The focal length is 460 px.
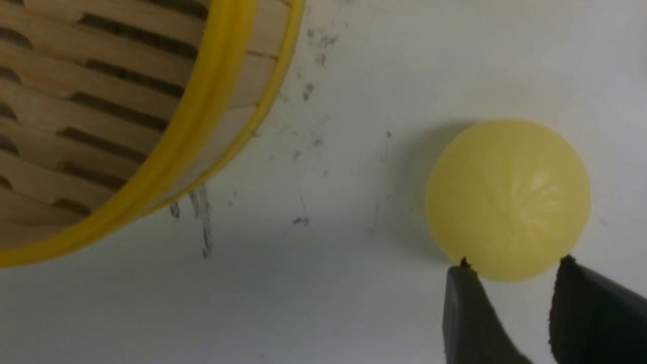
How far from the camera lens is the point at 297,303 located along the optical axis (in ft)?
0.682

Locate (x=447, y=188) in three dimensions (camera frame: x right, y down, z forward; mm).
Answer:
(40, -1, 159)

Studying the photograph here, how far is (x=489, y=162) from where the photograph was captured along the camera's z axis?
0.150m

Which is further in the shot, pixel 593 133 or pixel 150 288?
pixel 150 288

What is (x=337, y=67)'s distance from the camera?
0.606 feet

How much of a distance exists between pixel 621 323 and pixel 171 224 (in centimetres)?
18.0

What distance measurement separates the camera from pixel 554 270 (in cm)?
18.5

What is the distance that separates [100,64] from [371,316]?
150mm

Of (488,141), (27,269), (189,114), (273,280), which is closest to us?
(189,114)

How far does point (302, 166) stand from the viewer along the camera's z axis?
7.69 inches

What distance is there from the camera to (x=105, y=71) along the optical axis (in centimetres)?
17.5

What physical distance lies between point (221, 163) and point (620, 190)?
158mm

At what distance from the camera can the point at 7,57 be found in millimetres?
180

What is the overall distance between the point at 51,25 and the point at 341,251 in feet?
0.473

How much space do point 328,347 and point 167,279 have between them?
3.22 inches

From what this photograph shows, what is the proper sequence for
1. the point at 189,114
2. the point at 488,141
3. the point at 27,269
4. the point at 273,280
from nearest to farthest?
the point at 189,114 → the point at 488,141 → the point at 273,280 → the point at 27,269

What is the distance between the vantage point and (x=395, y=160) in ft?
0.617

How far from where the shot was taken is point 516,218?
0.147 m

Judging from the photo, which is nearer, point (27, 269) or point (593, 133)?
point (593, 133)

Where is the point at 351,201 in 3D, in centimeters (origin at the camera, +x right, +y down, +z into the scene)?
(0.8, 0.5, 19.5)

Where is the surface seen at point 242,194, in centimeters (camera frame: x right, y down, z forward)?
(-4.0, 0.2, 20.3)

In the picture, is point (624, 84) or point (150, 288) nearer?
point (624, 84)

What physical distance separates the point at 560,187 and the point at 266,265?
0.124 metres
